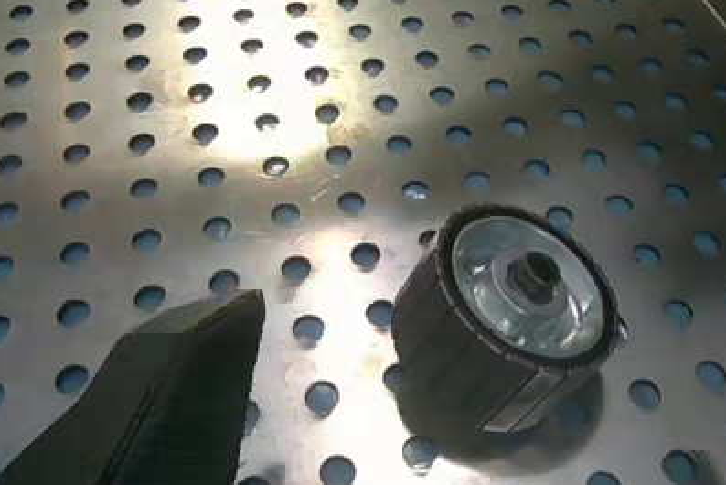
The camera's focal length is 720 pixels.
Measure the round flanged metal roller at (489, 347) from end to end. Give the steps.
Actual span ≈ 3.9 cm
Endpoints: (448, 415), (561, 231)
Span in pixels = √((561 − 448)² + (415 − 231)²) = 216 px
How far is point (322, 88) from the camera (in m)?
0.18
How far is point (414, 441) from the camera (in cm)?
13.0
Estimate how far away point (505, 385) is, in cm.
11.6
